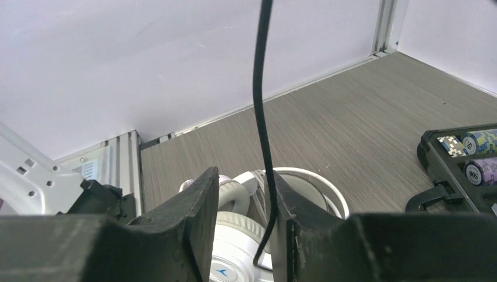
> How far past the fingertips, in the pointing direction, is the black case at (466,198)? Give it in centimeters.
about 6.7 centimeters
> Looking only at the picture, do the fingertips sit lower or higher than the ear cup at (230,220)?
higher
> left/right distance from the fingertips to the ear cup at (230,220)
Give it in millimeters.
15 millimeters to the left
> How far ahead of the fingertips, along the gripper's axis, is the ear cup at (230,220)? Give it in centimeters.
about 4.4 centimeters
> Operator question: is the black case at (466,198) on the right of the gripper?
yes
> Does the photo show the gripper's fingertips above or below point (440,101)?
below
